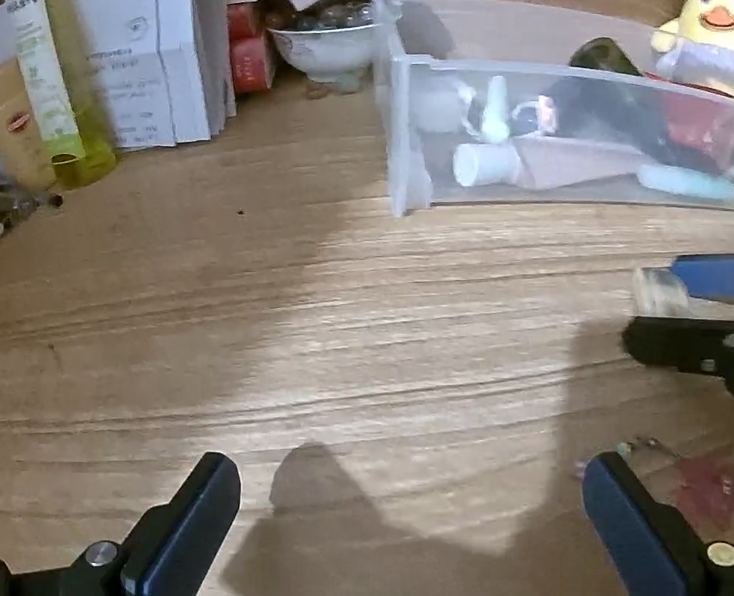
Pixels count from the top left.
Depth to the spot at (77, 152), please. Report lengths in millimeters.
253 millimetres.

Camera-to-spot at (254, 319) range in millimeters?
178 millimetres.

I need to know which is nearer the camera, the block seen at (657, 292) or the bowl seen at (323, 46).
The block.

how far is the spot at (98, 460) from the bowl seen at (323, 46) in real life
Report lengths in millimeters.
295 millimetres.

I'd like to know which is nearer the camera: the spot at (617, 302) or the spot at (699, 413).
The spot at (699, 413).

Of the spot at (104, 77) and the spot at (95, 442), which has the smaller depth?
The spot at (95, 442).

